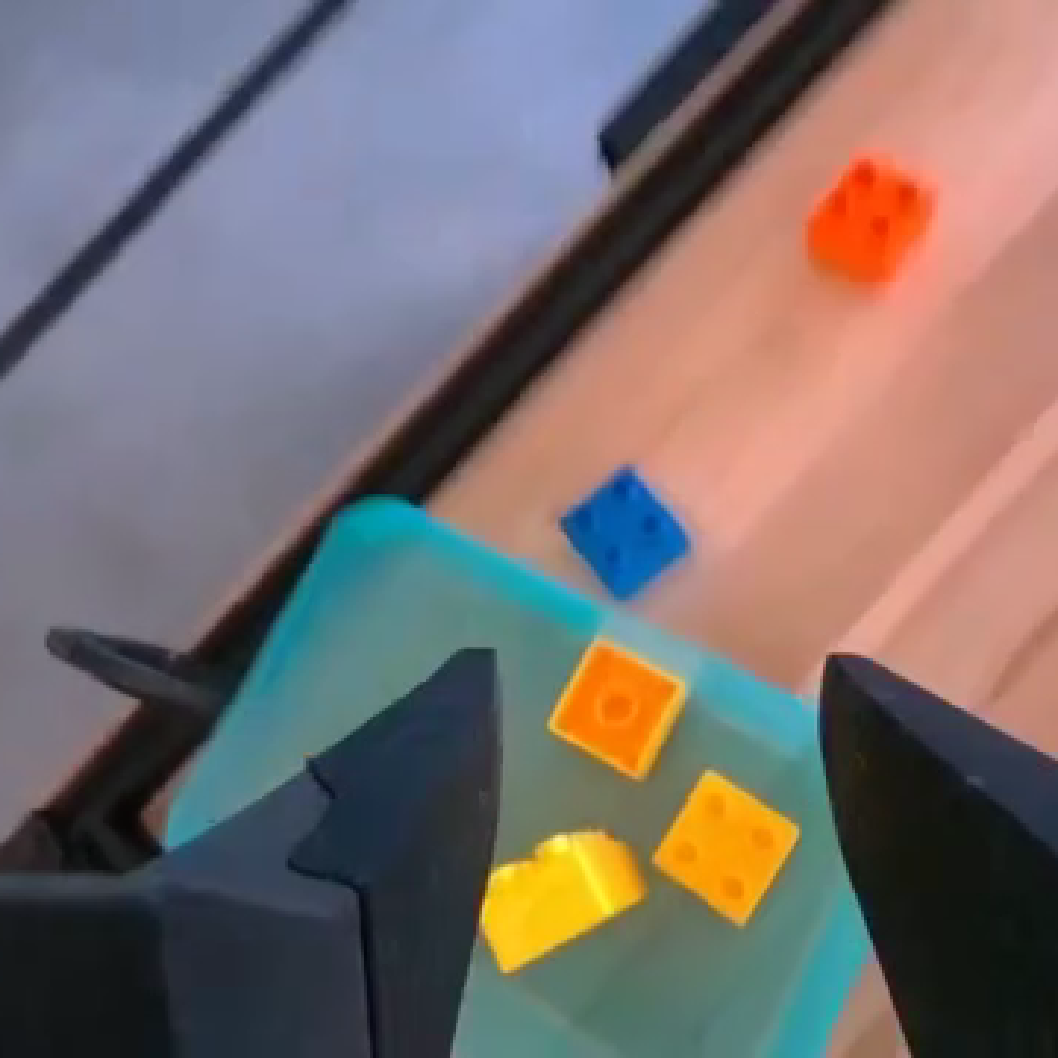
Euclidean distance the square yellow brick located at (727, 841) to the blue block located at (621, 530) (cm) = 10.3
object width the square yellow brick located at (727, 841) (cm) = 3.2
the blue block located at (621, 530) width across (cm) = 3.1
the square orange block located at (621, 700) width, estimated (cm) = 3.4
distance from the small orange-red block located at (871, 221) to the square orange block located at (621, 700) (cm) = 18.6
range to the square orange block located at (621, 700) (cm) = 29.5
